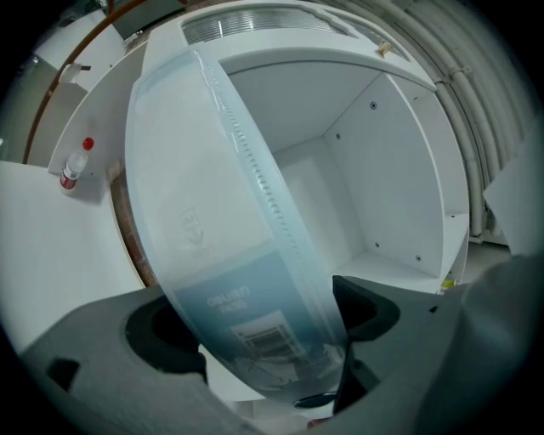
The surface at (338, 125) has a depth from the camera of 9.7 inches.
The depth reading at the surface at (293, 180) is 12.7 inches.
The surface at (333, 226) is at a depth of 13.3 inches.
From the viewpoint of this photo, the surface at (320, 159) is 12.7 inches away.
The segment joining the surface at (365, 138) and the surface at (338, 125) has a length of 3.1 inches.
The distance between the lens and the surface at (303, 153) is 12.6 inches.
